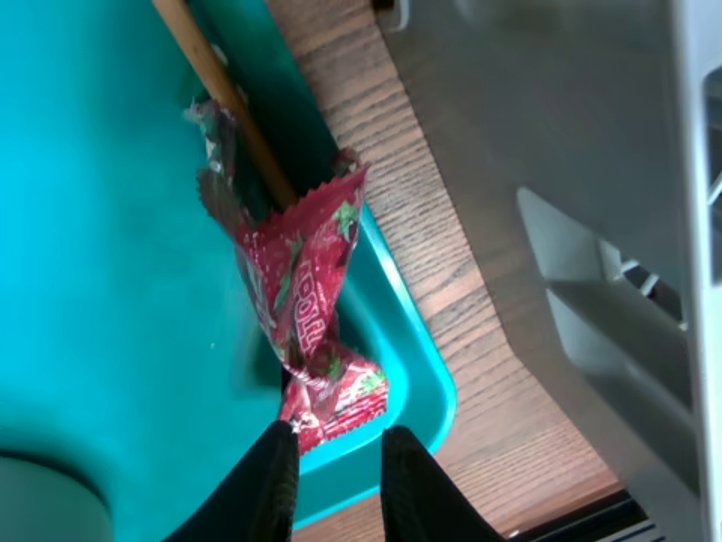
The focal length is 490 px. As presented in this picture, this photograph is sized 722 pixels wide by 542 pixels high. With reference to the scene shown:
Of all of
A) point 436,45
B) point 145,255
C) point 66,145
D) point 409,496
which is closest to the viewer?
point 409,496

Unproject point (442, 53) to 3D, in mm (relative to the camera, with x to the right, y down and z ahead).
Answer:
(17, -45, 103)

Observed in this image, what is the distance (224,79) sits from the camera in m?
0.12

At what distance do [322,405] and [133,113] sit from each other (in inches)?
4.20

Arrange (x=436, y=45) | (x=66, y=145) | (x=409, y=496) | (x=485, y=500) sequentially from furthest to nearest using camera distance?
(x=485, y=500)
(x=66, y=145)
(x=436, y=45)
(x=409, y=496)

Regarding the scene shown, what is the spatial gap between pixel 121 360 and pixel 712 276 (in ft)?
0.55

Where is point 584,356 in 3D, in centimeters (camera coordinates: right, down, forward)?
(5.8, 2.2, 13.0)

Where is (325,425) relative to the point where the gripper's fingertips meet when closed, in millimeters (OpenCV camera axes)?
(-8, 22, 81)

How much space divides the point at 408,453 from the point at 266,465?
22mm

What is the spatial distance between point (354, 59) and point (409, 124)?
26 millimetres

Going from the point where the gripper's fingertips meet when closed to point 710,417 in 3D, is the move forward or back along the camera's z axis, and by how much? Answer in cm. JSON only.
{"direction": "back", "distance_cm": 1.7}

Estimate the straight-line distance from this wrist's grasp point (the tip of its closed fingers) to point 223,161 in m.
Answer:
0.06

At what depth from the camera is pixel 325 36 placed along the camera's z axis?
130mm

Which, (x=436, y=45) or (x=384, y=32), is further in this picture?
(x=384, y=32)

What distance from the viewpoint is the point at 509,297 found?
16.2 cm

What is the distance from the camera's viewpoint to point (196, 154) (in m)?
0.14

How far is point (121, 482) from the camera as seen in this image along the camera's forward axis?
20.0 cm

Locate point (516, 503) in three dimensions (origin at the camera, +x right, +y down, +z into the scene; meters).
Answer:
(0.087, 0.130, 0.275)

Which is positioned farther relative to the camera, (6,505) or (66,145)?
(6,505)

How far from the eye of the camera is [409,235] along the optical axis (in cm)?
17.0

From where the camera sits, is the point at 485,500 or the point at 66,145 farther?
the point at 485,500

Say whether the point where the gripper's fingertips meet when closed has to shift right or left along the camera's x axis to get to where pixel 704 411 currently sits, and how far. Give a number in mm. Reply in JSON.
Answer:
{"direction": "right", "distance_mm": 58}

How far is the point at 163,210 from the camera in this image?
143 mm

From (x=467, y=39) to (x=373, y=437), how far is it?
6.78 inches

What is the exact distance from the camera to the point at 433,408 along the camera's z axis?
198 mm

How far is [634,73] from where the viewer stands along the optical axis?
0.06 m
